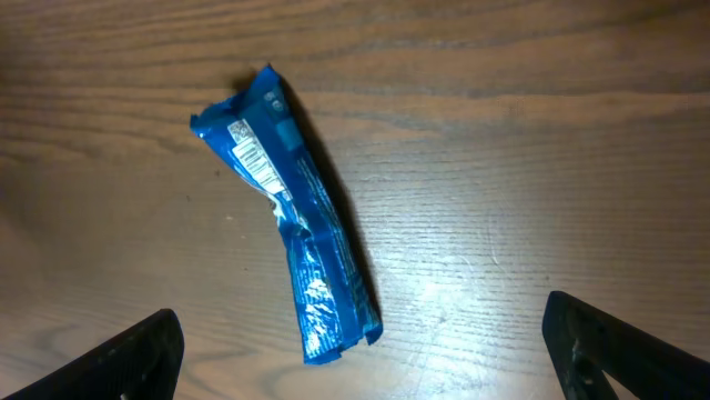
**Question:** Can you tell me the distance from the gripper's fingers to the blue packet at column 245, row 126? Give it in millimeters. Reply in plain English.
**Answer:** 148 millimeters from the fingertips.

